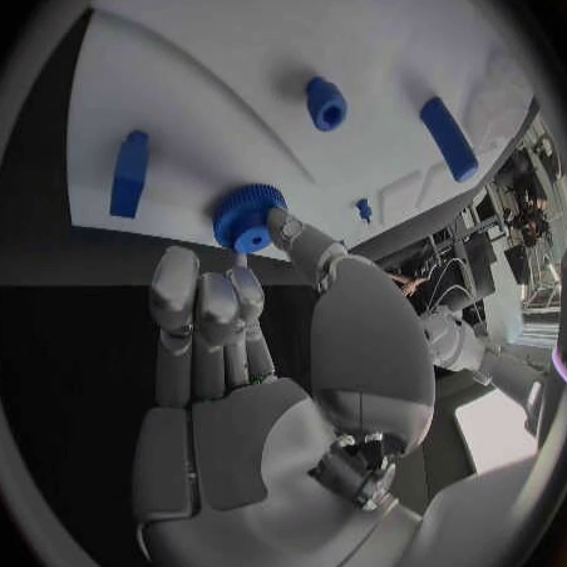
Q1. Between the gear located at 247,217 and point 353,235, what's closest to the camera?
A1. The gear located at 247,217.

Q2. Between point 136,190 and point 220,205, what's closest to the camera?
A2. Point 136,190.

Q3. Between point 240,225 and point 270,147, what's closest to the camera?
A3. Point 270,147.

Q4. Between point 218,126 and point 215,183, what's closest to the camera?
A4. Point 218,126.

